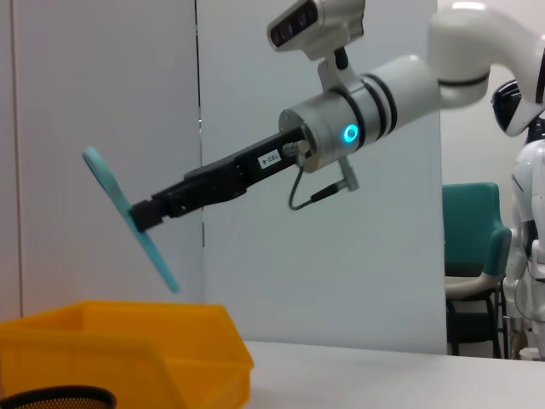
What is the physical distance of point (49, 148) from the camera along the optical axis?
1.880 feet

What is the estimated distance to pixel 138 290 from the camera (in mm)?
731

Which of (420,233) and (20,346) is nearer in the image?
(20,346)

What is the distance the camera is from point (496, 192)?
5.795 ft

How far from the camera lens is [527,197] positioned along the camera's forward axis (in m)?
1.932

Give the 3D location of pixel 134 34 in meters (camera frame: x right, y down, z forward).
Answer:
(-0.184, -0.239, 0.726)

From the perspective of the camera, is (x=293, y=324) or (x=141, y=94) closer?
(x=141, y=94)

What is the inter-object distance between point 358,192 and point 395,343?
244 mm

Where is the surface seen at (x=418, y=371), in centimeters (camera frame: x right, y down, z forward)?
(20.4, 22.1, 70.3)

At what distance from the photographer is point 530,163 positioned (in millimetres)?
1891

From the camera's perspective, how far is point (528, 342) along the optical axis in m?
2.186

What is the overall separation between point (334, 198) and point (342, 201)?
14 mm

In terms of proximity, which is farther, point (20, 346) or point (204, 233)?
point (204, 233)

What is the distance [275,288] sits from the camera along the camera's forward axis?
87.5 cm

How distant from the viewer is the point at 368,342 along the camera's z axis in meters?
0.828

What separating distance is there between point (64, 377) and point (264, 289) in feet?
1.479

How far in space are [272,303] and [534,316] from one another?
1297 millimetres
